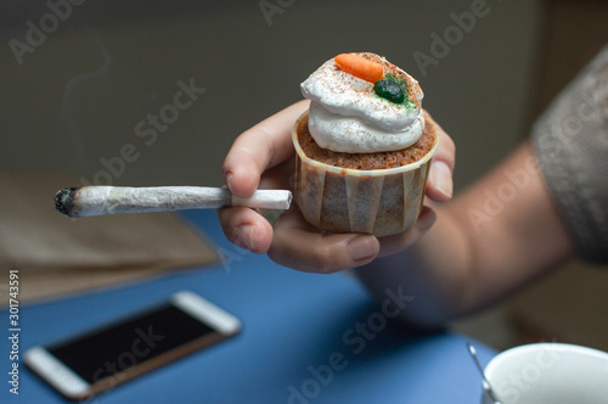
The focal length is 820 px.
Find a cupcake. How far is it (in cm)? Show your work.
Position in the image: (362, 147)
Edge pixels: (362, 52), (362, 230)
Apparent span = 230 − 52 = 178 px
Actual span ≈ 8.1 cm
Depth = focal length × actual span ÷ apparent span = 820 × 8.1 ÷ 178 = 37.3 cm
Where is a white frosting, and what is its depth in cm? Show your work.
Position in the image: (358, 113)
Edge pixels: (302, 93), (420, 136)
Apparent span = √((420 − 302)² + (136 − 93)²) = 126 px
Actual span ≈ 5.7 cm
Depth = focal length × actual span ÷ apparent span = 820 × 5.7 ÷ 126 = 37.1 cm
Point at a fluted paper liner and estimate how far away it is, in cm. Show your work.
Position in the image: (359, 194)
Edge pixels: (294, 186), (422, 200)
Apparent span = √((422 − 294)² + (200 − 186)²) = 129 px
Actual span ≈ 5.9 cm
Depth = focal length × actual span ÷ apparent span = 820 × 5.9 ÷ 129 = 37.5 cm
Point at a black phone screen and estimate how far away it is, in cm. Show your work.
Position in the image: (129, 342)
Edge pixels: (61, 360), (209, 326)
Apparent span = √((209 − 61)² + (360 − 326)²) = 152 px
Actual span ≈ 8.5 cm
Depth = focal length × actual span ÷ apparent span = 820 × 8.5 ÷ 152 = 45.9 cm
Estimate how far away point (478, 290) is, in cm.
52.9
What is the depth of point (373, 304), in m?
0.498
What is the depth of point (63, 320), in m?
0.484
